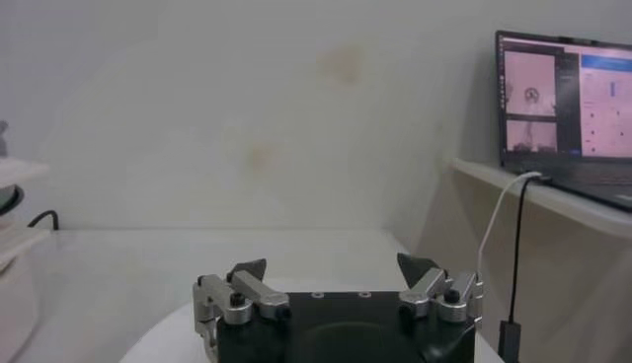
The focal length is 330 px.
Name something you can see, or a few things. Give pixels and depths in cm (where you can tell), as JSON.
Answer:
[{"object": "hanging white cable", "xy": [493, 217]}, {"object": "laptop", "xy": [563, 109], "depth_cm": 61.0}]

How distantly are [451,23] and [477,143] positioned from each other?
0.24 m

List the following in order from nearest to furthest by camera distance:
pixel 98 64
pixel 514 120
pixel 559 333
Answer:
pixel 98 64 < pixel 514 120 < pixel 559 333

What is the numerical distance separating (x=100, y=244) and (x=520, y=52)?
824 mm

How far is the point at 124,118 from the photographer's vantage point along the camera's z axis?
55.4 centimetres

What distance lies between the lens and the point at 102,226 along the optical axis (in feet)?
1.95

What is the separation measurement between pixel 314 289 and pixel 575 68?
647 mm

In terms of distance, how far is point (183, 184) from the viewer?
23.64 inches

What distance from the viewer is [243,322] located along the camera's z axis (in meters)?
0.14

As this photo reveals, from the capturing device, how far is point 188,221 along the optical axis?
24.40 inches

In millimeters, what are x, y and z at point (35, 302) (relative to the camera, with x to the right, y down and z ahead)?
(-319, 129, 363)

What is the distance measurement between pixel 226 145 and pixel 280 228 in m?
0.19

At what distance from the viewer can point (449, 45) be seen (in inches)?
24.08

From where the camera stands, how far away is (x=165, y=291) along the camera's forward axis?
437 millimetres

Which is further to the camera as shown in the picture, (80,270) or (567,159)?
(567,159)

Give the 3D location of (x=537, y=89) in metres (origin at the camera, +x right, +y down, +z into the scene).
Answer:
(0.409, -0.184, 0.601)

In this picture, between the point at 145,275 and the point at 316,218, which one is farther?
the point at 316,218

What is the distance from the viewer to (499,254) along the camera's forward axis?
0.73 metres
